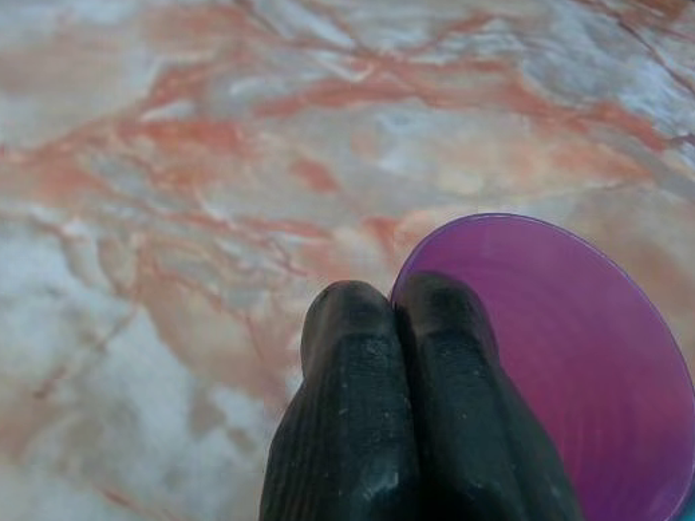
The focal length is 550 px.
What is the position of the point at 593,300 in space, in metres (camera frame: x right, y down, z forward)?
(0.065, 0.011, 0.143)

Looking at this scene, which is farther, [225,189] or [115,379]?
[225,189]

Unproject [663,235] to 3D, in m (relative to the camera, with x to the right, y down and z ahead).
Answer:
(0.186, -0.015, 0.316)

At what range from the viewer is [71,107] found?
0.875 ft

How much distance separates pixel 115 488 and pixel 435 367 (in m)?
0.135

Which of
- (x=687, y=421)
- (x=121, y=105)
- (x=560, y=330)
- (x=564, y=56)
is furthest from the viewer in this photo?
(x=564, y=56)

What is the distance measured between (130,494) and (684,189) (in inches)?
14.48

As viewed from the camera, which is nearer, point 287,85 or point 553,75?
point 287,85

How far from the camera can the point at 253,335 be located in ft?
0.677

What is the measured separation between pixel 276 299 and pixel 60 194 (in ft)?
0.335

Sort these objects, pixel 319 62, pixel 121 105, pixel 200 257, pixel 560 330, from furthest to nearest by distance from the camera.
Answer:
pixel 319 62 → pixel 121 105 → pixel 200 257 → pixel 560 330

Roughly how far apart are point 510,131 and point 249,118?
0.546 ft

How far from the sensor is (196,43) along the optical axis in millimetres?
330

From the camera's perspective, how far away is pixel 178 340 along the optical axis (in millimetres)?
198

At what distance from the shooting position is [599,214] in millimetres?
313

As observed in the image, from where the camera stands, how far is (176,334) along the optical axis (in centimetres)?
19.9

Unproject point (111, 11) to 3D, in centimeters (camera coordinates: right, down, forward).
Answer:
(-14.3, -15.1, 33.3)

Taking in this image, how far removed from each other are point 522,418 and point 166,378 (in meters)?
0.152

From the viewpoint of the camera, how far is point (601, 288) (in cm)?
14.2

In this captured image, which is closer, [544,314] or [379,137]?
[544,314]

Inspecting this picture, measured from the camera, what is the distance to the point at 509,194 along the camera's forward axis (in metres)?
0.304

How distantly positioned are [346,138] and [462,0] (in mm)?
255

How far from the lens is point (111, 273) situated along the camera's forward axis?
209 millimetres
